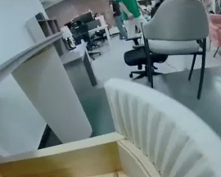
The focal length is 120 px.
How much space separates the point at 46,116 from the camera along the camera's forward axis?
0.665 meters

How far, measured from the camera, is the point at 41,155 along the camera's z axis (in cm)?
14.1

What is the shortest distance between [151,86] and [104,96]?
52.5 centimetres

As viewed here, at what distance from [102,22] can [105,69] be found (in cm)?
188.2

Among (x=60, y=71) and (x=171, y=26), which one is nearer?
(x=60, y=71)

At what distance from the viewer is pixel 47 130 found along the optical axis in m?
1.033

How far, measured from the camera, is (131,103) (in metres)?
0.109

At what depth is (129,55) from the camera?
5.794 ft

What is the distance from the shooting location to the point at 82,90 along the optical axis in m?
1.595

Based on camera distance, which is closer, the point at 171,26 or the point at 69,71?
the point at 171,26

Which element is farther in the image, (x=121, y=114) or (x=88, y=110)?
(x=88, y=110)

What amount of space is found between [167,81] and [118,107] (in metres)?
1.417

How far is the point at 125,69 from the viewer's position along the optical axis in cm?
244.4

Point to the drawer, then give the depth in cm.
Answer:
[50, 157], 14.3 cm

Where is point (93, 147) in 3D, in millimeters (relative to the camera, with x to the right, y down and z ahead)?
(-21, 73, 144)

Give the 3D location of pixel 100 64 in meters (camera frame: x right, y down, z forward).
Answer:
(-0.213, -0.571, 3.017)

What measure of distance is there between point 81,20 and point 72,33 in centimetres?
65.3

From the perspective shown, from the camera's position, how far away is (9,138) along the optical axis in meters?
0.586
